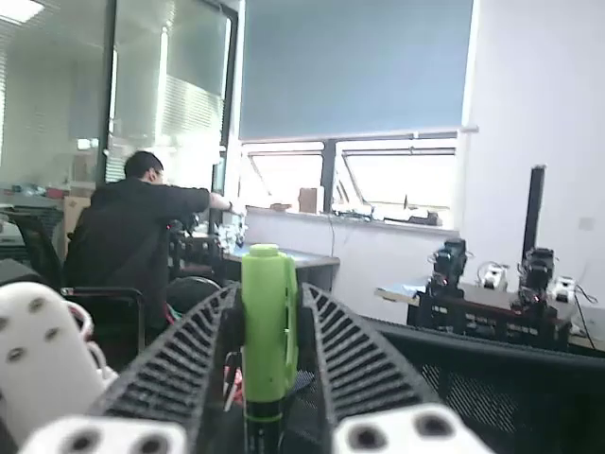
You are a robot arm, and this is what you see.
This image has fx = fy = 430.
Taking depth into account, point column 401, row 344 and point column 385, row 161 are 240 cm apart.
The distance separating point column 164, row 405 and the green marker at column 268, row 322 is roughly 5 cm.
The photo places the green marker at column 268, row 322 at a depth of 13 cm.
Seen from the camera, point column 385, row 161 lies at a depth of 277 cm.
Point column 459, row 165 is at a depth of 240 cm.
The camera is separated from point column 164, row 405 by 8 cm.
